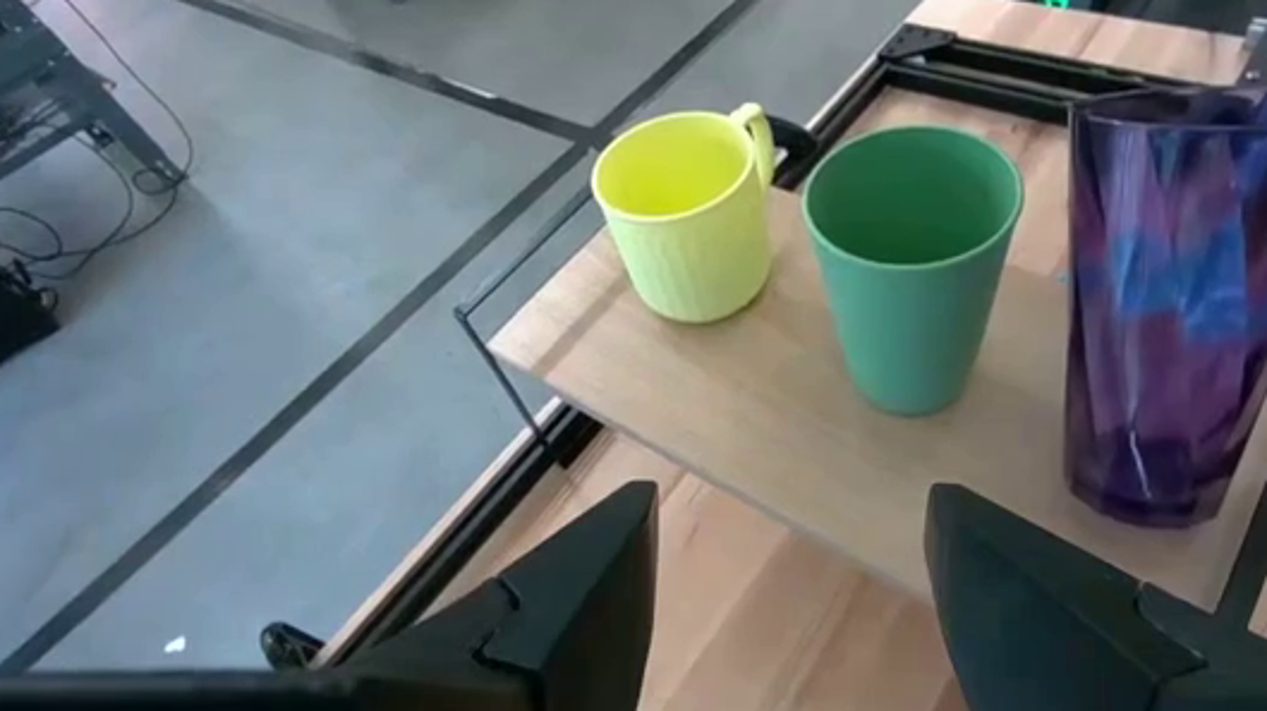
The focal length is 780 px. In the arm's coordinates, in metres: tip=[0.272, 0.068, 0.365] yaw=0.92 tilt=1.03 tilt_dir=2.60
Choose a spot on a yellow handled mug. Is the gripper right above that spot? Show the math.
Yellow handled mug: at (686, 168)
Where the gripper would land: below the picture
Offset right in the picture ≈ -0.068 m
Offset up in the picture ≈ 0.315 m
Picture right, in the arm's axes = (cos(yaw), sin(yaw)) = (cos(0.92), sin(0.92)) = (0.606, 0.796)
Picture up, in the arm's axes = (-sin(yaw), cos(yaw)) = (-0.796, 0.606)
Move = offset right × picture right + offset up × picture up = -0.068 × (0.606, 0.796) + 0.315 × (-0.796, 0.606) = (-0.292, 0.137) m
Target = tip + move = (0.272, 0.068) + (-0.292, 0.137) = (-0.020, 0.205) m
Distance to move = √((-0.292)² + 0.137²) = 0.323 m
Lined up (within 0.02 m)? 0.323 ≥ 0.02, so no
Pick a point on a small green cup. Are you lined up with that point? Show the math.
Small green cup: at (913, 192)
Where the gripper would land: below the picture
Offset right in the picture ≈ 0.047 m
Offset up in the picture ≈ 0.233 m
Picture right, in the arm's axes = (cos(yaw), sin(yaw)) = (cos(0.92), sin(0.92)) = (0.606, 0.796)
Picture up, in the arm's axes = (-sin(yaw), cos(yaw)) = (-0.796, 0.606)
Move = offset right × picture right + offset up × picture up = 0.047 × (0.606, 0.796) + 0.233 × (-0.796, 0.606) = (-0.157, 0.179) m
Target = tip + move = (0.272, 0.068) + (-0.157, 0.179) = (0.115, 0.247) m
Distance to move = √((-0.157)² + 0.179²) = 0.238 m
Lined up (within 0.02 m)? 0.238 ≥ 0.02, so no
